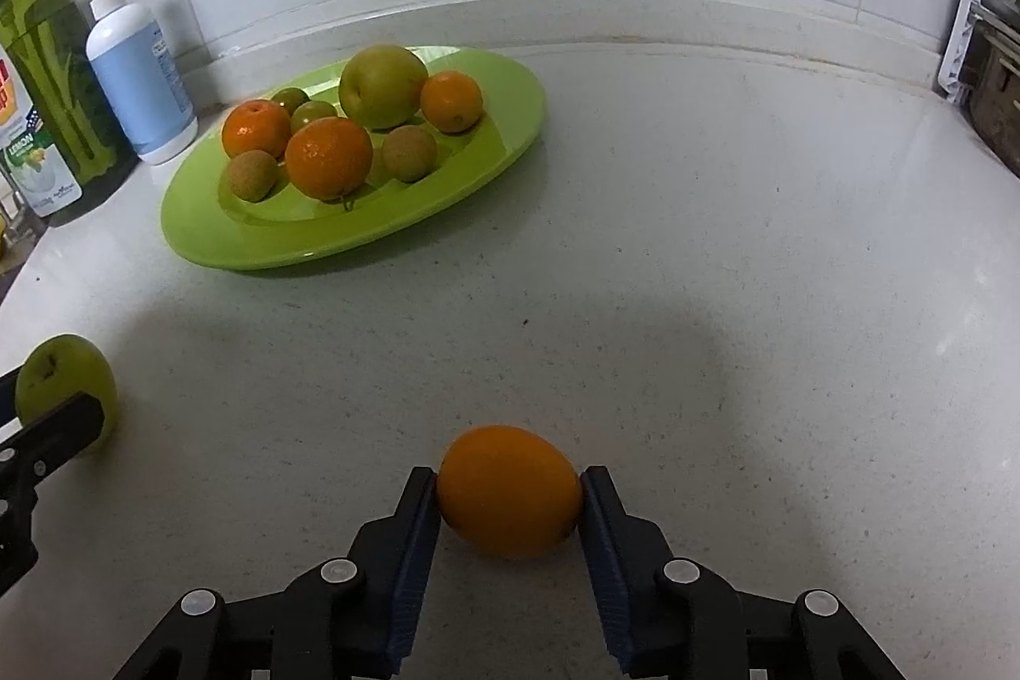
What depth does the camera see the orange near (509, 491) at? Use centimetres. Approximately 10.4cm
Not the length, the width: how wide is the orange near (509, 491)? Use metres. Approximately 0.035m
